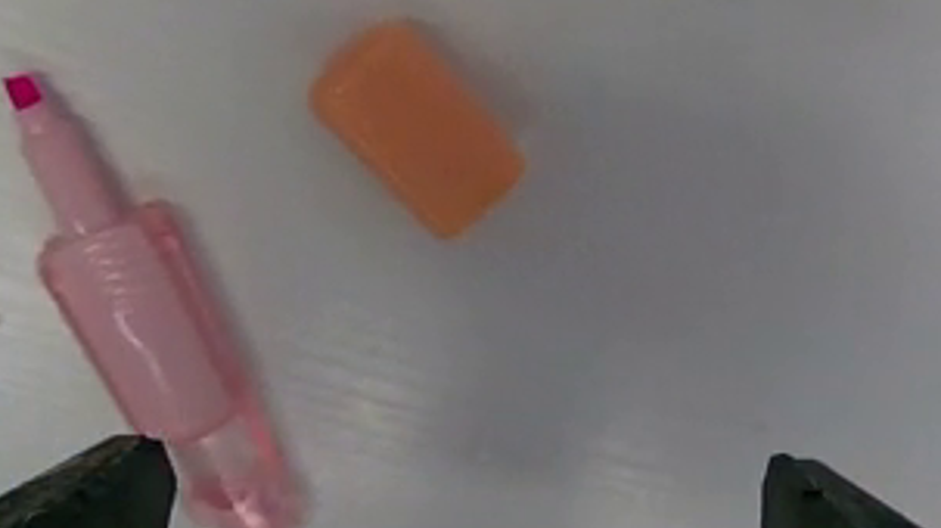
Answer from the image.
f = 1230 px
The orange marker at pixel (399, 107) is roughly 0.9 in across.
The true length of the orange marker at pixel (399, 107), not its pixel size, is 1.6 in.
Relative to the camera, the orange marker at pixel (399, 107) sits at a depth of 9.0 in.
